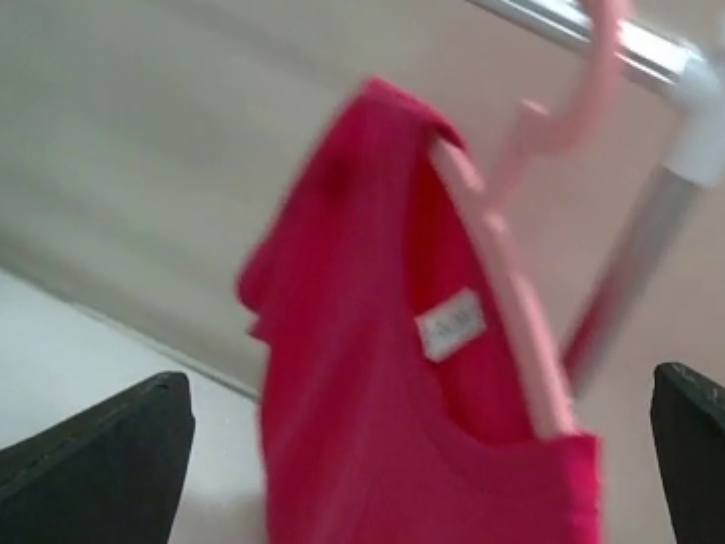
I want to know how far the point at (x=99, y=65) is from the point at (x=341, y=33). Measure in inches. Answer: 10.4 inches
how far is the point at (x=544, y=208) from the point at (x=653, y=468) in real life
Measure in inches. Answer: 12.4 inches
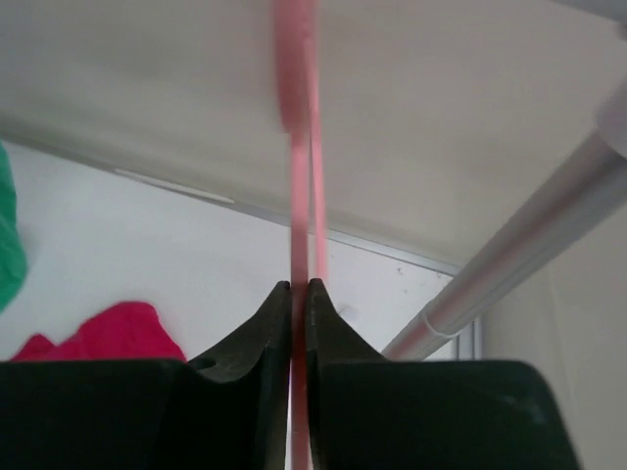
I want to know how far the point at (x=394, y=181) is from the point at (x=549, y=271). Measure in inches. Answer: 11.4 inches
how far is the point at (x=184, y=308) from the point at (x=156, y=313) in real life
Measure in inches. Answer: 1.9 inches
